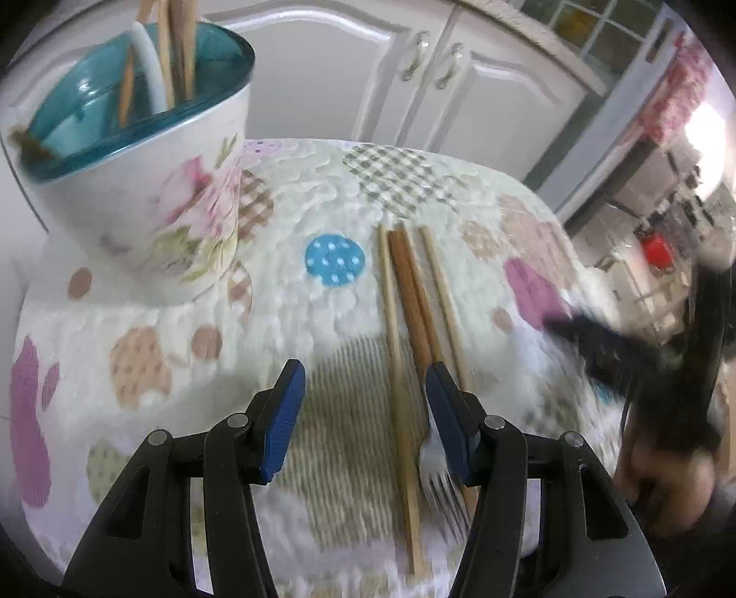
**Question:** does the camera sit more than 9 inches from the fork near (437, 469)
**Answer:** No

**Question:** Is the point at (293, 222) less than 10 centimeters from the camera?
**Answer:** No

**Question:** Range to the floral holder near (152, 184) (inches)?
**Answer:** Approximately 2.8 inches

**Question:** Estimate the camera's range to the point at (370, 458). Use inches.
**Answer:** Approximately 5.3 inches

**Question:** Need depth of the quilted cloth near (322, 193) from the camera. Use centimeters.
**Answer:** Approximately 21.7 centimeters

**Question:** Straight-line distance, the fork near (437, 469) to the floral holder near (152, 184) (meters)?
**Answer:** Approximately 0.190 meters

